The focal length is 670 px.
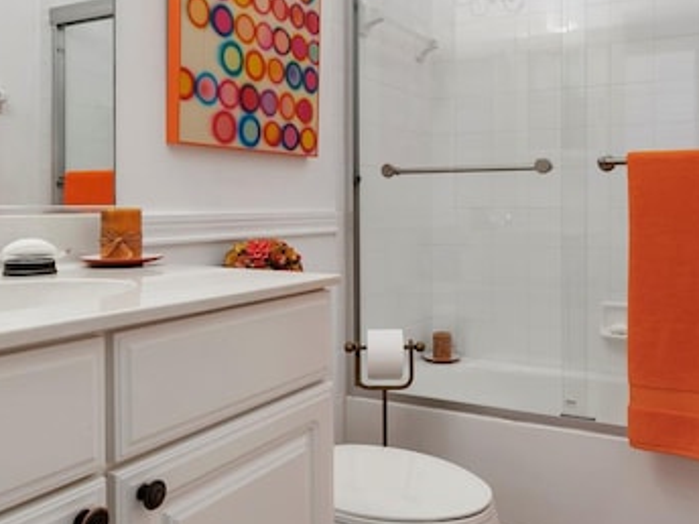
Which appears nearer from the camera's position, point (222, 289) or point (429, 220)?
point (222, 289)

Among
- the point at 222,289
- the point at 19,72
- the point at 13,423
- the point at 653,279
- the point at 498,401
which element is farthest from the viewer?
the point at 498,401

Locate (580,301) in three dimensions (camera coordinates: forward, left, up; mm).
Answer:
(2097, -726, -122)

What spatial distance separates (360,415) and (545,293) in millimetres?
725

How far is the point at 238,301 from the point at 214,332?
6 centimetres

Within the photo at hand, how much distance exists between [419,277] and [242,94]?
3.36 feet

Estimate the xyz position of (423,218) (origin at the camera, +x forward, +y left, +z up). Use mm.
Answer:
(2362, -264, 157)

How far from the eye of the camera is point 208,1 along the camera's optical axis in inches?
60.0

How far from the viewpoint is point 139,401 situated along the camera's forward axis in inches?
30.6

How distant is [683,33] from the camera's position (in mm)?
1932

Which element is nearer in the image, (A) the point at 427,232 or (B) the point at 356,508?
(B) the point at 356,508

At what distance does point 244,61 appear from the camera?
5.41 ft

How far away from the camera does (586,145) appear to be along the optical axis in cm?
195

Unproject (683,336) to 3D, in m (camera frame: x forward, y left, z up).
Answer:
(1.63, -0.82, -0.18)

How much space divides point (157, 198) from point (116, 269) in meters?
0.30

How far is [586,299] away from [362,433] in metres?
0.81

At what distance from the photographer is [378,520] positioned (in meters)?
1.35

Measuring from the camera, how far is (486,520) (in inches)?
53.5

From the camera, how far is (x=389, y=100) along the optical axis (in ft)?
7.35

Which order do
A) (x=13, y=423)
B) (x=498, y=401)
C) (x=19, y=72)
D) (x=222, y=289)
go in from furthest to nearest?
(x=498, y=401)
(x=19, y=72)
(x=222, y=289)
(x=13, y=423)

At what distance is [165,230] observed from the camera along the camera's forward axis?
1493 millimetres

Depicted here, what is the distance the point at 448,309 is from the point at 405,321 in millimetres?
202

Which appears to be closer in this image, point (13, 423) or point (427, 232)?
point (13, 423)
